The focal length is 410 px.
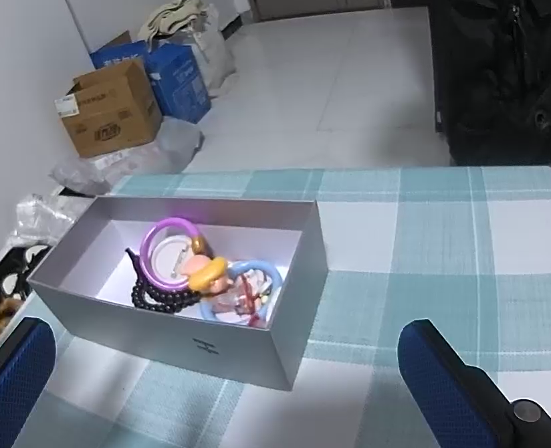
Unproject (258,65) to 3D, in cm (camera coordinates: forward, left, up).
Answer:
(180.7, 6.8, 72.8)

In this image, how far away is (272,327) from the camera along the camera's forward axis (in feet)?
0.611

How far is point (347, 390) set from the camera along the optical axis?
215 millimetres

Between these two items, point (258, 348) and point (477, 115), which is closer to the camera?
point (258, 348)

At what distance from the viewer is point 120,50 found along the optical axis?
4.044ft

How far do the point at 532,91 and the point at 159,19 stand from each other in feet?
4.412

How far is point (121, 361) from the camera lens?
0.258m

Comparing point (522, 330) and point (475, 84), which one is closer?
point (522, 330)

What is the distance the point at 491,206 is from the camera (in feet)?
0.950

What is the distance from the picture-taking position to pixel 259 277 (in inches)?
11.33

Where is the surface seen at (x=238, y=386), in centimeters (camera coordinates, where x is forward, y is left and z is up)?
(23.0, 2.0, -9.6)

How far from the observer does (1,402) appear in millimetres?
67

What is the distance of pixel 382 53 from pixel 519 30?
1425 millimetres

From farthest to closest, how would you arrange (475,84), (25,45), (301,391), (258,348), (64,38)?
(64,38) → (25,45) → (475,84) → (301,391) → (258,348)

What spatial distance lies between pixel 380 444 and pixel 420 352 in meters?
0.124

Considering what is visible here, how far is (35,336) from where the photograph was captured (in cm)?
8.6

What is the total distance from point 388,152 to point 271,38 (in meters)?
1.327

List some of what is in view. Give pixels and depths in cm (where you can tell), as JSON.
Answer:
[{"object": "black bag", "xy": [499, 6], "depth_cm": 33.1}, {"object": "black bead bracelet", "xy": [158, 298]}, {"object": "light blue ring", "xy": [261, 267]}, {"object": "grey open box", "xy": [179, 347], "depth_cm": 22.4}, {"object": "teal checked tablecloth", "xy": [419, 259], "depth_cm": 27.3}, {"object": "purple ring", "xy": [166, 224]}]
